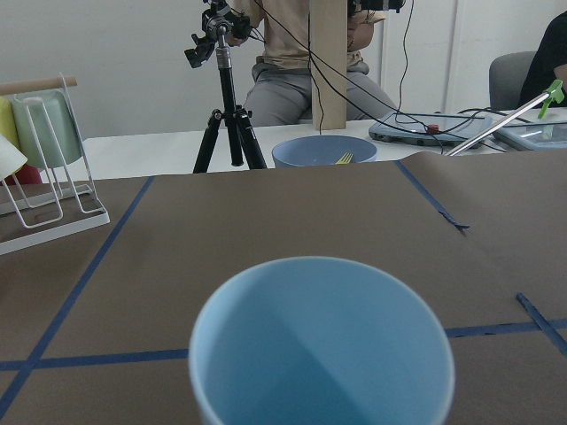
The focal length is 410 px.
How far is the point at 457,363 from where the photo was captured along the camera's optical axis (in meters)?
0.295

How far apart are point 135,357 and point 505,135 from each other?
1.023m

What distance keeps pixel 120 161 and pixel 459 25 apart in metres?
2.175

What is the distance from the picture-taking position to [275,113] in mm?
1468

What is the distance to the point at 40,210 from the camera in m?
0.567

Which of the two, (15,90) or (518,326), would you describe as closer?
(518,326)

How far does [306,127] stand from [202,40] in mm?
658

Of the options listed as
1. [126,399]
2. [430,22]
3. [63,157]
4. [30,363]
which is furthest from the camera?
[430,22]

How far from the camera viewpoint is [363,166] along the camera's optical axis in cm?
66.4

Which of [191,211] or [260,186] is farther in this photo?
[260,186]

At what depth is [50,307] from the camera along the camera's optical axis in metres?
0.377

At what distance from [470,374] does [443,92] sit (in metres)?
2.575

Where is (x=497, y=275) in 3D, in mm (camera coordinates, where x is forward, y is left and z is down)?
(385, -199, 57)

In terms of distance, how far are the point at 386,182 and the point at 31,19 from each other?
7.701 ft

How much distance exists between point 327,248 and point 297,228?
0.190ft

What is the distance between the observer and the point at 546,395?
26.7cm

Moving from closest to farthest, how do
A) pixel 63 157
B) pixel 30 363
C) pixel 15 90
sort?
pixel 30 363
pixel 15 90
pixel 63 157

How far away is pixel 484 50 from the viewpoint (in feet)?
8.086

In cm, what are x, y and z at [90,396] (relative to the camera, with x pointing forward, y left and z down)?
(28.6, 13.4, 12.6)

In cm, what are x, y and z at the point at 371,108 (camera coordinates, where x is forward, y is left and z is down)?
(147.6, -31.4, -38.1)

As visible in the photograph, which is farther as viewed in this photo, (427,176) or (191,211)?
(427,176)

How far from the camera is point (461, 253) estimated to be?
421mm

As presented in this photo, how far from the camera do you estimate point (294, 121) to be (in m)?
1.534
